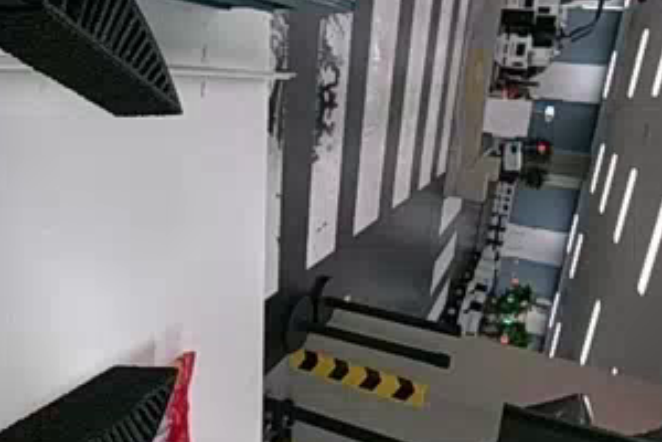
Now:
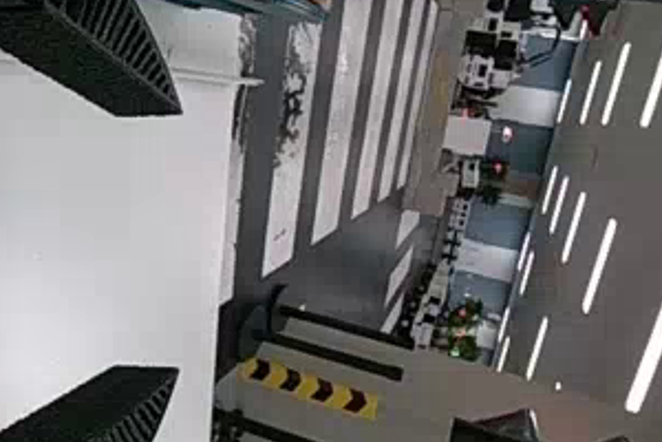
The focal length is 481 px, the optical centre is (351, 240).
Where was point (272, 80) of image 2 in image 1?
[306, 74]
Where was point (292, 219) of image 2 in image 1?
[333, 211]
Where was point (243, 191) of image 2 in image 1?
[283, 185]
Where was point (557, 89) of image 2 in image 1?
[602, 63]
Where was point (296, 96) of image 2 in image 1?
[330, 88]
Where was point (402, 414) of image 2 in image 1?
[451, 401]
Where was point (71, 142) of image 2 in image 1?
[119, 143]
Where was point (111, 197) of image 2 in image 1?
[157, 194]
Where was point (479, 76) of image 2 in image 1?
[518, 55]
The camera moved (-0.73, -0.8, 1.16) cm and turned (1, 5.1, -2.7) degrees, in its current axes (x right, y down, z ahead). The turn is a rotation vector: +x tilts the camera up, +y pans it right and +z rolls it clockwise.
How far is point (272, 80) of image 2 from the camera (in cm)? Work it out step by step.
Same point in image 1: (306, 74)
Lens distortion: small
Without the rotation = (306, 74) rotated by (-1, -5.1, 2.7) degrees = (271, 79)
Shift in x = 271 − 272 = -1 px, too small to triangulate
Estimated depth ≈ 229.7 cm
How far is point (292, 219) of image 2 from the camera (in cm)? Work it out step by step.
Same point in image 1: (333, 211)
Lens distortion: small
Without the rotation = (333, 211) rotated by (-1, -5.1, 2.7) degrees = (291, 217)
Shift in y = 217 − 219 = -2 px, too small to triangulate
Estimated depth ≈ 295.7 cm
